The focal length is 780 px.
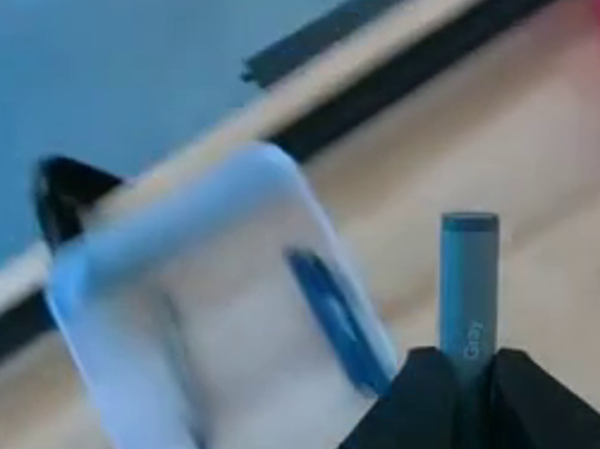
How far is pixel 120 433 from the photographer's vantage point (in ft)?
1.224

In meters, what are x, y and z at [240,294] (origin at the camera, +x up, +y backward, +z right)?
(-0.037, -0.407, -0.030)

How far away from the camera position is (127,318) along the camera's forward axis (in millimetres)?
411

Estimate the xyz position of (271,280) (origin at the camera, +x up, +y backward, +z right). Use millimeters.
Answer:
(-29, -404, -14)

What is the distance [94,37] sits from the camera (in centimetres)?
147.5

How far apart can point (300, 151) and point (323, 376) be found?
0.118 meters

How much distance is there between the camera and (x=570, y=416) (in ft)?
0.255

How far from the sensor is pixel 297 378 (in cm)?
39.2

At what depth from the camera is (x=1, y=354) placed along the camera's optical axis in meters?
0.435

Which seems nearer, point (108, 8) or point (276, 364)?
point (276, 364)

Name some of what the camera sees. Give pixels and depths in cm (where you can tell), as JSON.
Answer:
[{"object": "grey stick", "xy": [467, 299], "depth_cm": 9.8}, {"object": "clear bin", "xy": [194, 337]}]

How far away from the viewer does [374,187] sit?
0.400 metres

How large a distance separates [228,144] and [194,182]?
0.200ft

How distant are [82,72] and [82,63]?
18mm

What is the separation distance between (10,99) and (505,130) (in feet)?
4.219

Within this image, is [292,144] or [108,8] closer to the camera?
[292,144]

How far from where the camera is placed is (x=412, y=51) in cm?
40.3

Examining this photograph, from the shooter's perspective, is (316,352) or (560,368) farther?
(316,352)
